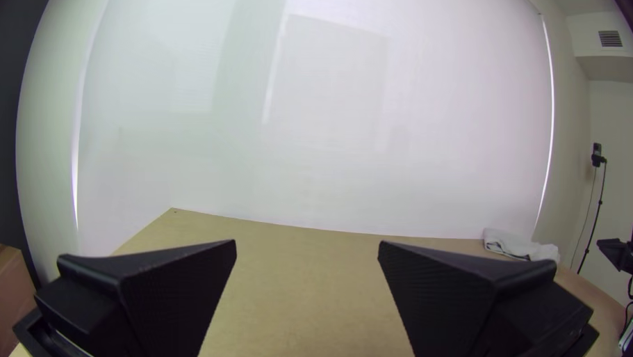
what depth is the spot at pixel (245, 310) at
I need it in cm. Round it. 26 cm
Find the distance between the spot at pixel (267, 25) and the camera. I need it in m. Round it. 0.49 m
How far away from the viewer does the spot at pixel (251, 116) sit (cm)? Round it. 53 cm
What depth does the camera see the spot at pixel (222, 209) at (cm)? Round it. 54 cm
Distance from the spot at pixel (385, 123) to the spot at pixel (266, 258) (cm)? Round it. 42 cm
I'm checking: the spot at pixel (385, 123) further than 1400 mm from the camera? no
